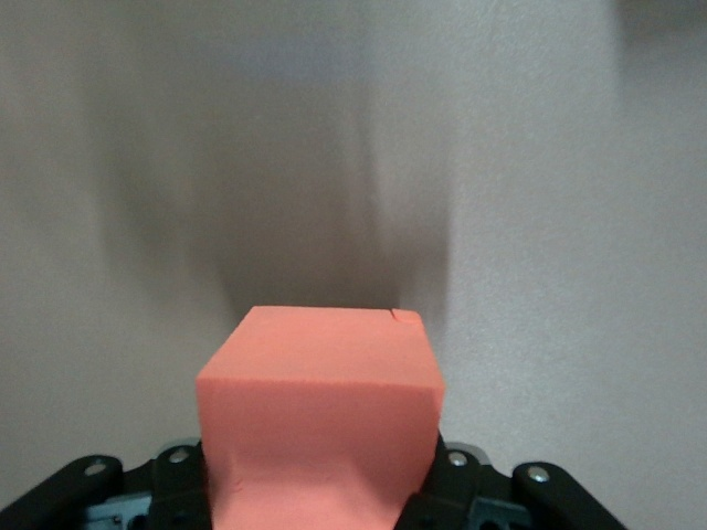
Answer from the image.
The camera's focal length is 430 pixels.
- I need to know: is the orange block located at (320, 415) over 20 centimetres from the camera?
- Nope.
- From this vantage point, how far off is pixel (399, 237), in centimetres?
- ~17.4 centimetres.
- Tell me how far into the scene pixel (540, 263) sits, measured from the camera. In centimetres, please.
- ~17.1 centimetres.
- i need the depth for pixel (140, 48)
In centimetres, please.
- ~16.7 centimetres.
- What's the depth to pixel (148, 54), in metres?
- ~0.167 metres.
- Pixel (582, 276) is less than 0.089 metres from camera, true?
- Nope.
